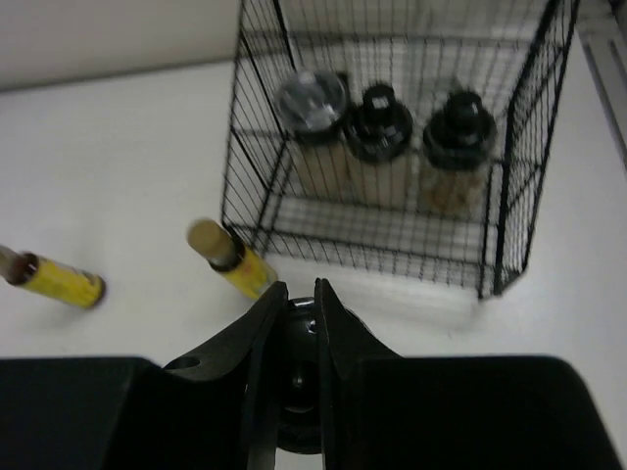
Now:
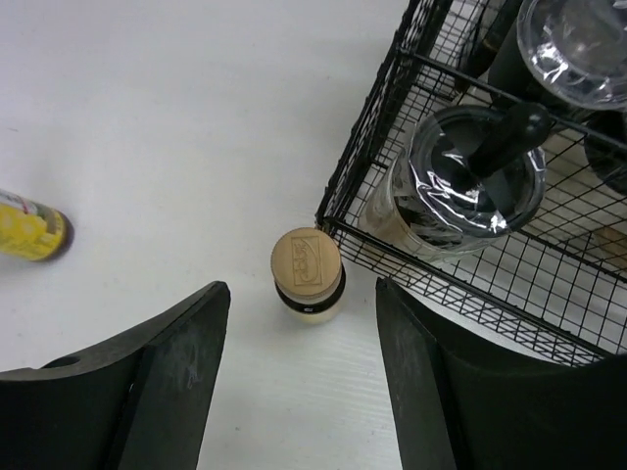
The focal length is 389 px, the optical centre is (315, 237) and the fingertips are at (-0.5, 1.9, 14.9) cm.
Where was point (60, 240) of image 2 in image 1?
[98, 290]
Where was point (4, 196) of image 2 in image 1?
[61, 264]
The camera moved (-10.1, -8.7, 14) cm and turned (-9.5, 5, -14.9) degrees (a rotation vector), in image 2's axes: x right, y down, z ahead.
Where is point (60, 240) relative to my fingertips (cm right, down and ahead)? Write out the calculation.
In image 1: (98, 290)
Lens distortion: small
Without the rotation = (98, 290) rotated by (9.5, -5, 14.9) degrees = (52, 162)
Parallax in y = 162 - 240 = -78 px
Pixels from centre = 162 - 237 = -75 px
Depth = (focal length * move down - pixels from centre * move ahead) / parallax = (389 * (-8.7) - (-75) * 14) / (-78) = (-3384.3 - (-1050)) / (-78) = -2334.3 / (-78) = 29.9 cm
Right of the camera: about -19.9 cm
Down from the camera: about 0.2 cm
From the fingertips = (right, down, depth) - fingertips = (-19.9, 0.2, 29.9) - (-0.5, 1.9, 14.9) = (-19.4, -1.7, 15.0) cm
Would closing now pinch that exact spot? no
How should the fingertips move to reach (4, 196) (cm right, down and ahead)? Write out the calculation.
In image 1: (61, 264)
Lens distortion: small
Without the rotation = (61, 264) rotated by (9.5, -5, 14.9) degrees = (15, 123)
Parallax in y = 123 - 196 = -73 px
Pixels from centre = 123 - 237 = -114 px
Depth = (focal length * move down - pixels from centre * move ahead) / parallax = (389 * (-8.7) - (-114) * 14) / (-73) = (-3384.3 - (-1596)) / (-73) = -1788.3 / (-73) = 24.5 cm
Right of the camera: about -19.9 cm
Down from the camera: about -2.7 cm
From the fingertips = (right, down, depth) - fingertips = (-19.9, -2.7, 24.5) - (-0.5, 1.9, 14.9) = (-19.4, -4.6, 9.6) cm
Would closing now pinch that exact spot? no
